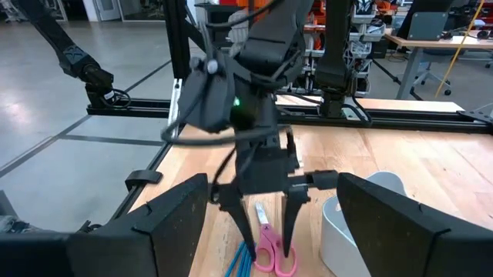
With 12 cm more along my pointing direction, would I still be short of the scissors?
Yes
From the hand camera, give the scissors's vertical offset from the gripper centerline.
19 cm down
